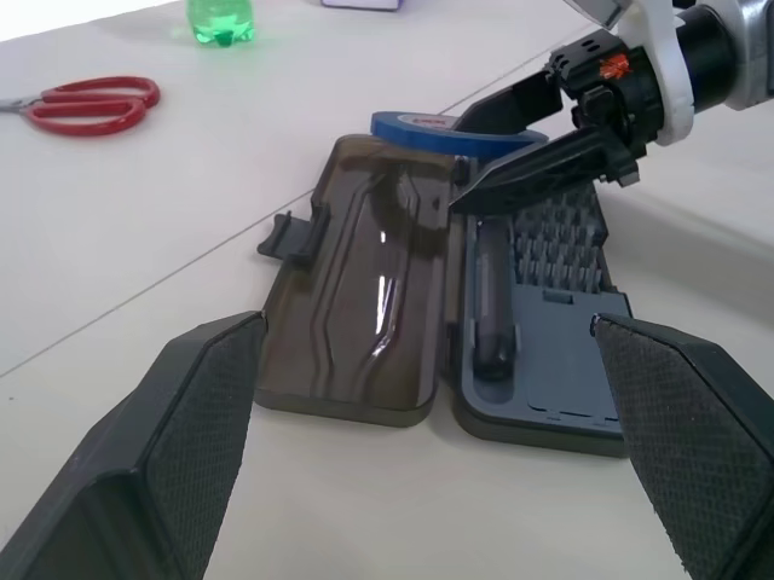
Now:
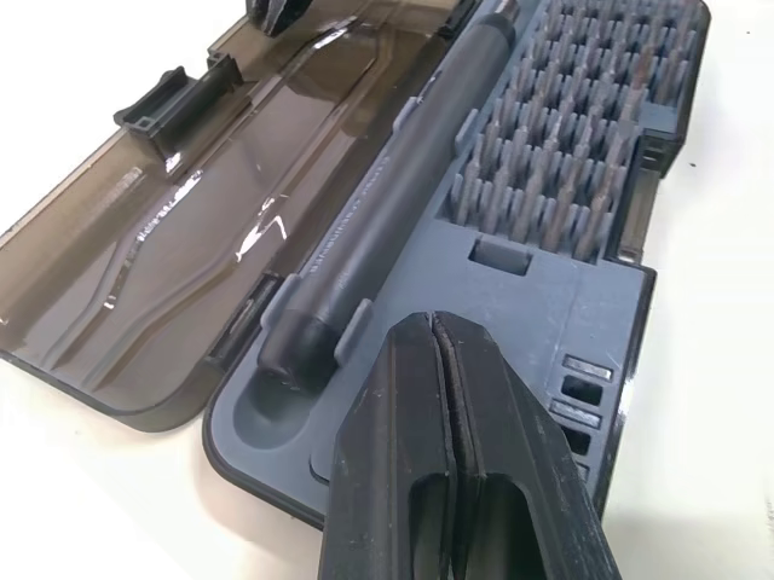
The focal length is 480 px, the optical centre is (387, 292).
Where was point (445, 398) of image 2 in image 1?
on the gripper
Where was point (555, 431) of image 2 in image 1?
on the gripper
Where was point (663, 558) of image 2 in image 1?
out of view
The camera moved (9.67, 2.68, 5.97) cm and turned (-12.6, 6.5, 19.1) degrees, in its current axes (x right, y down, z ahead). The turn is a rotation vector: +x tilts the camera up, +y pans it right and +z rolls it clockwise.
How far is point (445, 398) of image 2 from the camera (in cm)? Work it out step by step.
Match in image 1: it moves with the camera, so can't triangulate
Depth by eye ≈ 7.5 cm
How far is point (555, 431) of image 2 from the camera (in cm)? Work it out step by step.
Match in image 1: it moves with the camera, so can't triangulate
Depth by eye ≈ 7.7 cm
